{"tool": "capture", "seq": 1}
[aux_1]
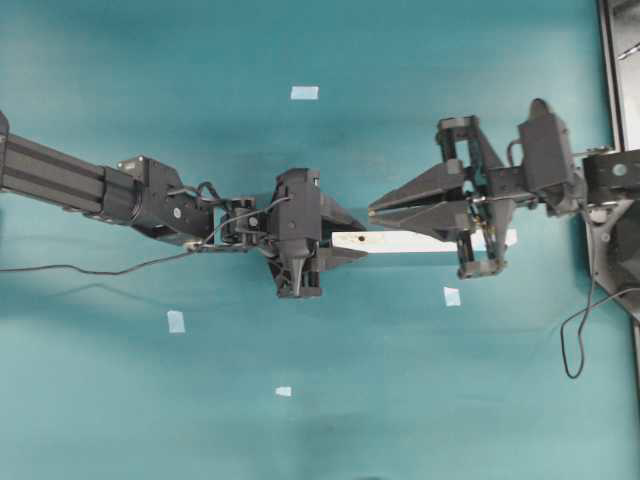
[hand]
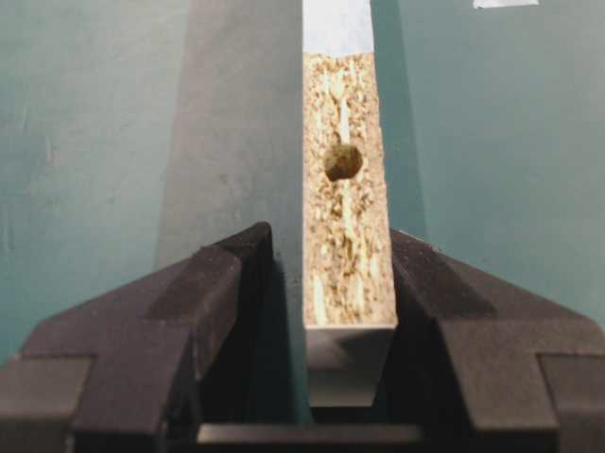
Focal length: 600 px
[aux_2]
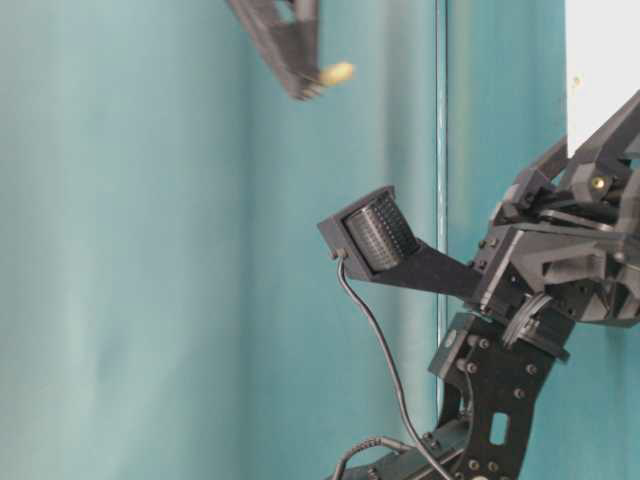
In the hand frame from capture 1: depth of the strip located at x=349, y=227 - 104 mm
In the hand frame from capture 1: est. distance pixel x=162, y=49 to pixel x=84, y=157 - 42 mm
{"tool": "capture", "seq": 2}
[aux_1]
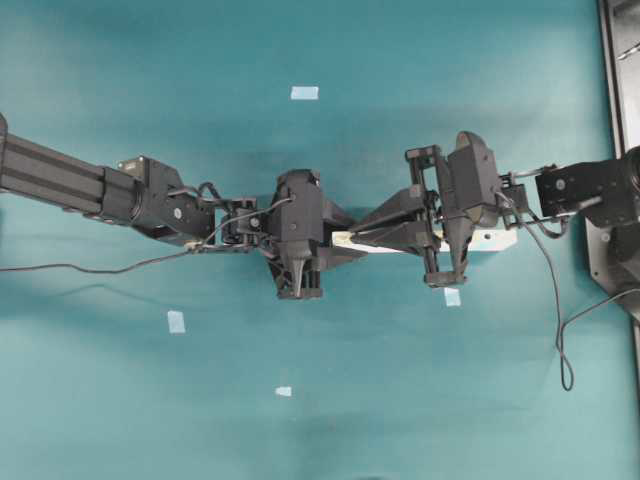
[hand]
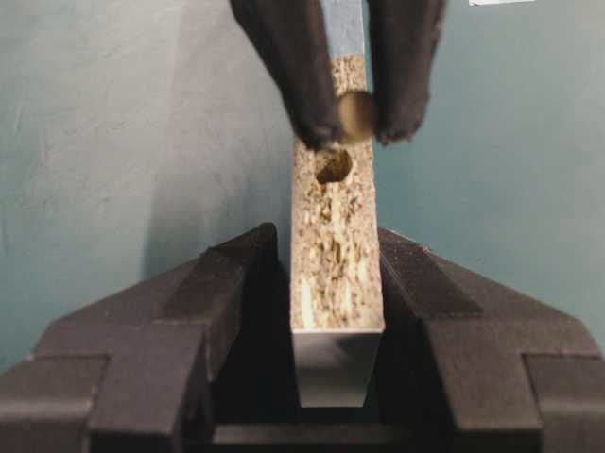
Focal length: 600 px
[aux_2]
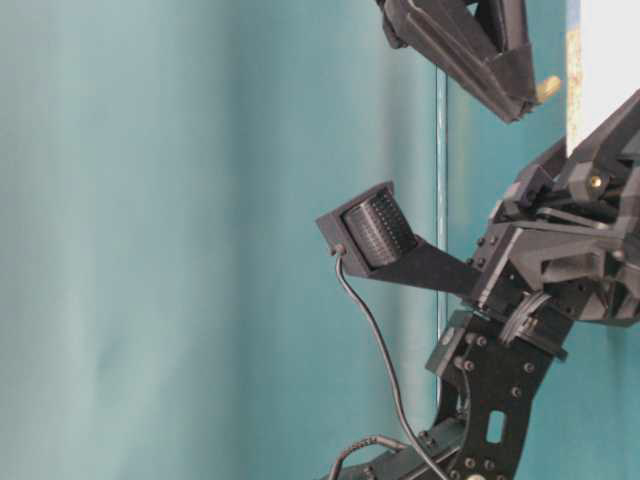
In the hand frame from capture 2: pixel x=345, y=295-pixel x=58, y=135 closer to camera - pixel x=345, y=295
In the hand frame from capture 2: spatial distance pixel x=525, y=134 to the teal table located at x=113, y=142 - 112 mm
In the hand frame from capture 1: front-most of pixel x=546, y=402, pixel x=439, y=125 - pixel x=546, y=402
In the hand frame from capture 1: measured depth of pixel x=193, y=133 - 164 mm
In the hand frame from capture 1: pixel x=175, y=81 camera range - 173 mm
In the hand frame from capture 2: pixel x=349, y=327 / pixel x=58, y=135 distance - 104 mm
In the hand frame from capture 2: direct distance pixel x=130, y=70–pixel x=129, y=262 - 62 mm
